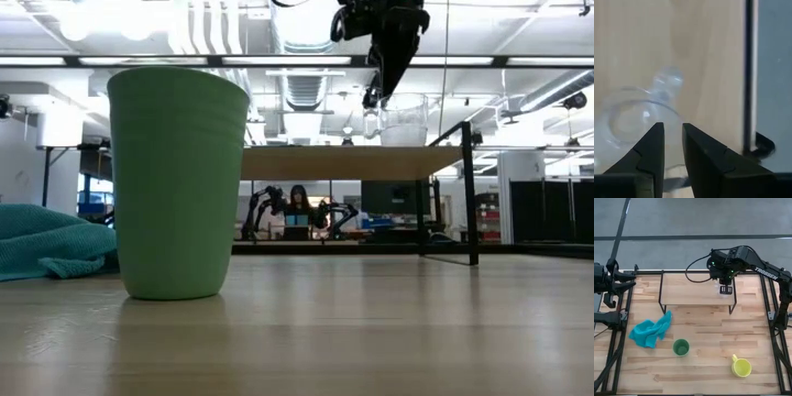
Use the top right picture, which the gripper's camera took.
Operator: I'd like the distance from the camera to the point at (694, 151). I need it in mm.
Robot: Close to 87 millimetres.
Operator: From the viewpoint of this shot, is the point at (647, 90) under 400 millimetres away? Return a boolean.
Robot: True
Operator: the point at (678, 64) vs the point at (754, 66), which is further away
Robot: The more distant is the point at (754, 66).
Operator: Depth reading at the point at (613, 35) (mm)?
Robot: The depth is 175 millimetres.
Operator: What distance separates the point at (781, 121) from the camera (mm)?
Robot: It's about 1355 millimetres away.
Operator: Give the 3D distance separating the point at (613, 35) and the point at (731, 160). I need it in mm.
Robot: Roughly 157 millimetres in a straight line.
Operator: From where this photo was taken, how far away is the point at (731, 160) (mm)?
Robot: Its depth is about 71 millimetres.
